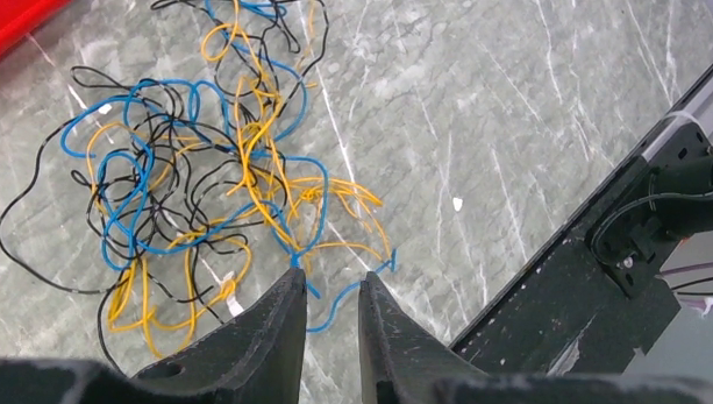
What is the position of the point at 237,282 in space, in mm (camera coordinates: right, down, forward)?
(-72, 49, 303)

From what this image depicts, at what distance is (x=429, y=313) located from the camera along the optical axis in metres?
0.35

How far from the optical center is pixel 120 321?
0.27 metres

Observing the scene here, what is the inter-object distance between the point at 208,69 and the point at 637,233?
365 millimetres

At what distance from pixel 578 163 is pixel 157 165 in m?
0.34

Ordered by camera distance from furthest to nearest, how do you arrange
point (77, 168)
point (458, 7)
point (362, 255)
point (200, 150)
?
1. point (458, 7)
2. point (362, 255)
3. point (200, 150)
4. point (77, 168)

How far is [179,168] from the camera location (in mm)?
304

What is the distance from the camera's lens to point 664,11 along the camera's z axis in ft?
1.74

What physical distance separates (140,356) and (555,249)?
31.5 centimetres

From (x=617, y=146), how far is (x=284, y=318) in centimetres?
44.2

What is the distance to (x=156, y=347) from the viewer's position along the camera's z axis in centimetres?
27.9

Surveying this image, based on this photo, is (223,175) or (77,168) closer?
(77,168)

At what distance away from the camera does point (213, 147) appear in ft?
1.03

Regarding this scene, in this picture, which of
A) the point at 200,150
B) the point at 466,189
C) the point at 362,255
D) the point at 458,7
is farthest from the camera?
the point at 458,7

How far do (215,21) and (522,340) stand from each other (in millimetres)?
313

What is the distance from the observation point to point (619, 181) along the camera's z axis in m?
0.45

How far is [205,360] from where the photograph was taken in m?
0.08

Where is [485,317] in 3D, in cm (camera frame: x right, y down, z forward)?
(9.6, 8.6, 36.9)

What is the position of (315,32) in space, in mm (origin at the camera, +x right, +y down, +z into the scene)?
(-29, -120, 360)

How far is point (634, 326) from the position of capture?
1.365 ft

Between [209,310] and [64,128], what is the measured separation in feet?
0.43

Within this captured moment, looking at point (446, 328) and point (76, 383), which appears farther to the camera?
point (446, 328)

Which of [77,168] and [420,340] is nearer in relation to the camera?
[420,340]
